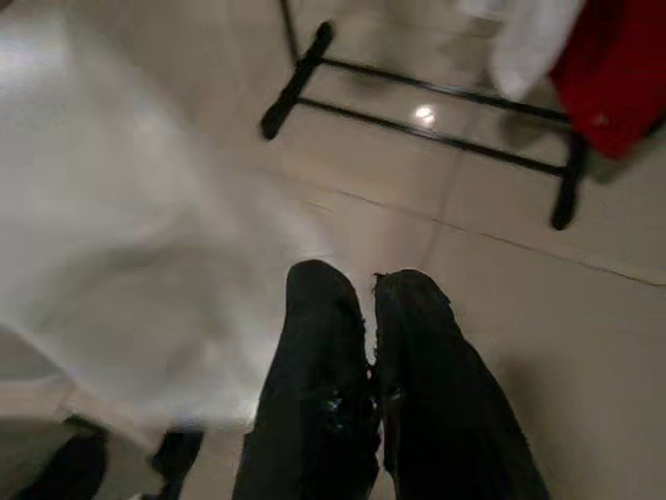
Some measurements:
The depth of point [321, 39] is 106.2 cm.
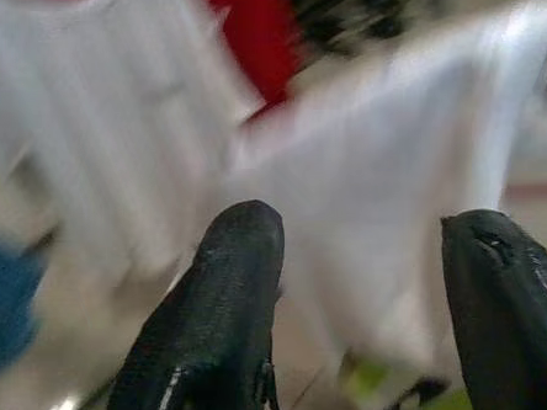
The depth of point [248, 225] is 8.9 cm.
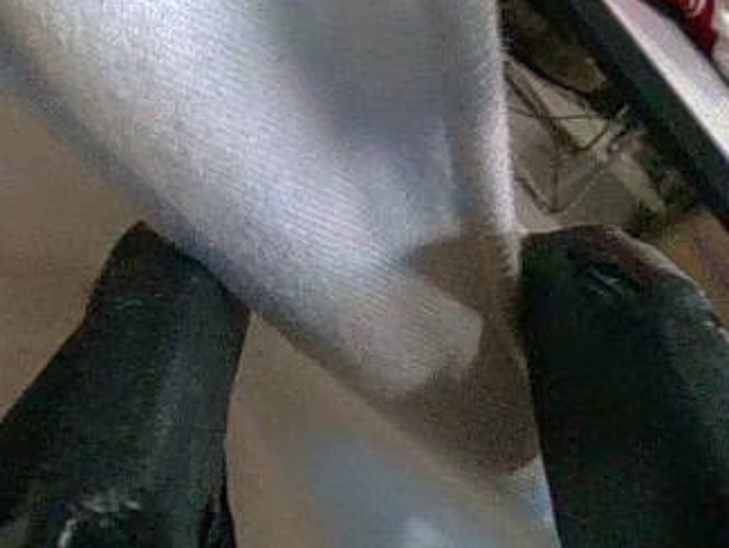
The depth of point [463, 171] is 8.4 cm.
